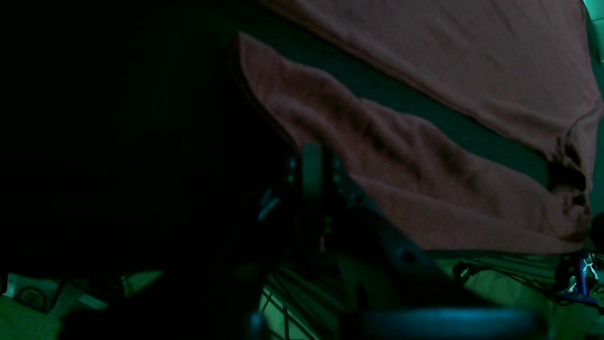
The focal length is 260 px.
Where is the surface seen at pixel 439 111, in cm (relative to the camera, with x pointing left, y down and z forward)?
(-10.3, -4.8, 19.9)

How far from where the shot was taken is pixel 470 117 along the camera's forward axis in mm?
217

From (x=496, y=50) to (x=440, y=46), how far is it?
93 mm

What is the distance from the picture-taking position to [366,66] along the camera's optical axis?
0.540 feet

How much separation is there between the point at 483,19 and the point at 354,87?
0.171 meters

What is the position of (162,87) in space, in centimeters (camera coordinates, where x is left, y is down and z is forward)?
(6.0, -3.6, 10.6)

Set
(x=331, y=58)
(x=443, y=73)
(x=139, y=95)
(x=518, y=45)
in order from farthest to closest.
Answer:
(x=518, y=45) → (x=443, y=73) → (x=331, y=58) → (x=139, y=95)

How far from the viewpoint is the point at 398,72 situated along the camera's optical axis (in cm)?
17.5

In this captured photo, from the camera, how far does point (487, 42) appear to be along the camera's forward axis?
234 mm

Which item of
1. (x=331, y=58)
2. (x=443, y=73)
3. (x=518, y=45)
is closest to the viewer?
(x=331, y=58)

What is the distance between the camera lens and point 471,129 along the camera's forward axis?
21.8 centimetres

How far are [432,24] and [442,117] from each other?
6.9 centimetres

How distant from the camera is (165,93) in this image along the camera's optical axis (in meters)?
0.107

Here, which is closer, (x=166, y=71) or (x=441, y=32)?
(x=166, y=71)

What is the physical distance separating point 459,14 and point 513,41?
10.7 cm

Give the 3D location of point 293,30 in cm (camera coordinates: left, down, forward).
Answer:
(0.7, -7.8, 14.0)

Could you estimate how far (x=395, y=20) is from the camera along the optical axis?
0.169 metres

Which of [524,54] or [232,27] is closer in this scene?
[232,27]

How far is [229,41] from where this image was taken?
12.0 centimetres

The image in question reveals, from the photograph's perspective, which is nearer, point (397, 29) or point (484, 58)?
point (397, 29)

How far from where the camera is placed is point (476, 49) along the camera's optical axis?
225 mm

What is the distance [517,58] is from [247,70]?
29.8 cm

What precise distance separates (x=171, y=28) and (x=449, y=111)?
7.80 inches
